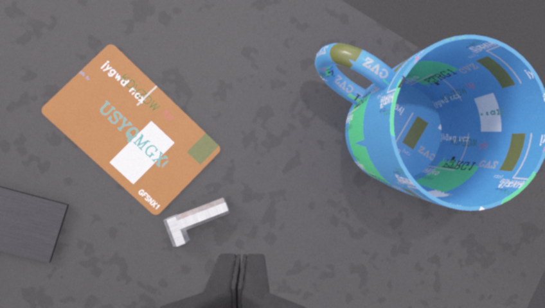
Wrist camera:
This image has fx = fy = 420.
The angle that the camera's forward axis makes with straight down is 9 degrees.
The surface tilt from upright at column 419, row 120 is 90 degrees.
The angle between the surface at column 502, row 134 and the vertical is 4 degrees.
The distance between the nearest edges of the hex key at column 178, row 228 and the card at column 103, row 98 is 0.2 inches.
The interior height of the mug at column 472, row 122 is 3.0 inches.
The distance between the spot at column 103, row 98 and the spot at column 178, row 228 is 3.3 inches.
